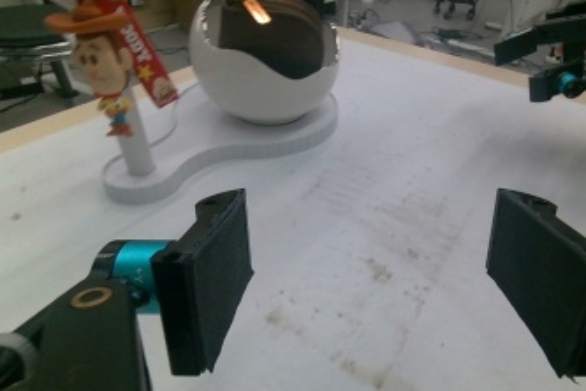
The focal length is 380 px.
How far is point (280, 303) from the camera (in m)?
0.230
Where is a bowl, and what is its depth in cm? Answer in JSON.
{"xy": [264, 83], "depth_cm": 31.1}
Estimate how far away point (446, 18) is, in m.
3.067
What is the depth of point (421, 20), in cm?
293.0
